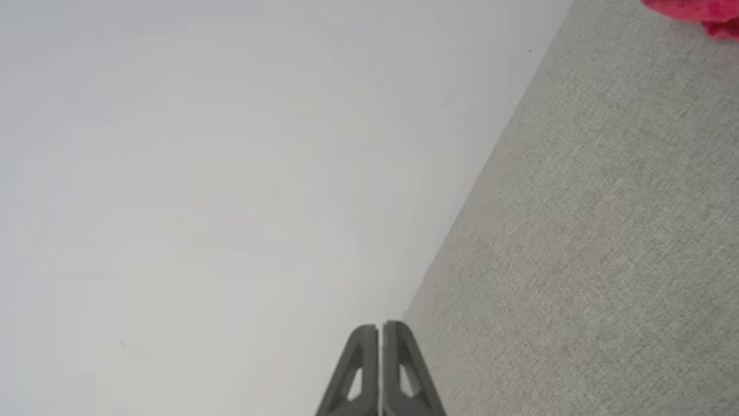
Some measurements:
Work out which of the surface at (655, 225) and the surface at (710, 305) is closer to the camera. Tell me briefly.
The surface at (710, 305), I think.

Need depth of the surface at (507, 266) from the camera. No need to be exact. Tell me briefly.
Estimated at 297 mm.

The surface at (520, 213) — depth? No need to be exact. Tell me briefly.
Roughly 308 mm.

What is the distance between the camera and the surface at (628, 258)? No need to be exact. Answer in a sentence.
I'd estimate 204 mm.

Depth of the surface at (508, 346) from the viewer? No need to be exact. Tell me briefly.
Estimated at 265 mm.

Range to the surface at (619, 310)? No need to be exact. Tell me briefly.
Somewhere near 198 mm.

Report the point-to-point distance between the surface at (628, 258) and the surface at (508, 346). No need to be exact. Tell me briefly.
Just about 90 mm.

